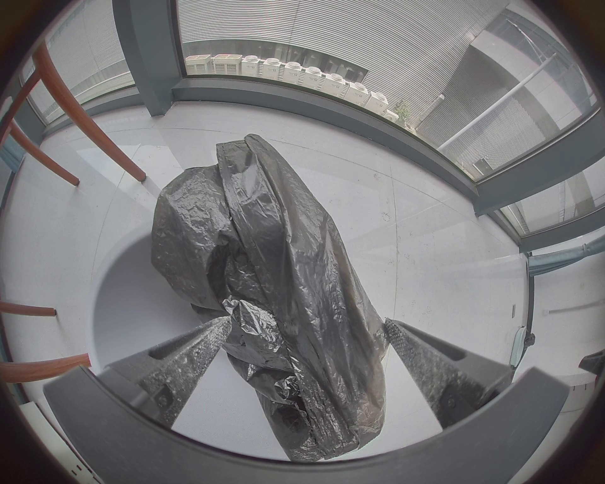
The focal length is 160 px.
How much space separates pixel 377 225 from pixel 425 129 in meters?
0.497

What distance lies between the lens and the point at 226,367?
0.267 m

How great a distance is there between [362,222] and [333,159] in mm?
200

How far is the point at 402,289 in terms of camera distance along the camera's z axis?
0.397 m

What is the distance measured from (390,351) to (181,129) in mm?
849

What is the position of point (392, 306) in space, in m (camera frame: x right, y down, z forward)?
(0.243, 0.170, 0.379)

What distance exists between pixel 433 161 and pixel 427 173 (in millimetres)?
58

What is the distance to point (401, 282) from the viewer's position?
0.400 m

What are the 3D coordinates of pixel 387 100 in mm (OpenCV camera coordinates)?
(301, -489, 413)

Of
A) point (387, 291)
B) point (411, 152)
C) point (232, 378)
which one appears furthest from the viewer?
point (411, 152)

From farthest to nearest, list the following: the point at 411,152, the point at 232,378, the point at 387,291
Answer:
the point at 411,152
the point at 387,291
the point at 232,378

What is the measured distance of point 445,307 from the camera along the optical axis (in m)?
0.425

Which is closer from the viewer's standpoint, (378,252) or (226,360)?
(226,360)

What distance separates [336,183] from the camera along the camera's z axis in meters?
0.417

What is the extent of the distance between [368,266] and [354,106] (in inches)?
20.87

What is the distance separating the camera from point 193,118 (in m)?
0.365

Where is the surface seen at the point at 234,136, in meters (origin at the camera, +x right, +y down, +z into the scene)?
(-0.180, -0.288, 0.382)

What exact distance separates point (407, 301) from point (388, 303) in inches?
2.89

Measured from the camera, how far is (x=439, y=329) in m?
0.401

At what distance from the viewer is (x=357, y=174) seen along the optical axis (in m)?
0.442

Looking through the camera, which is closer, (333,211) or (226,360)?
(226,360)

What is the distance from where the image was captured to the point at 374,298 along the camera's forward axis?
1.222 feet

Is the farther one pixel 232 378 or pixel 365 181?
pixel 365 181
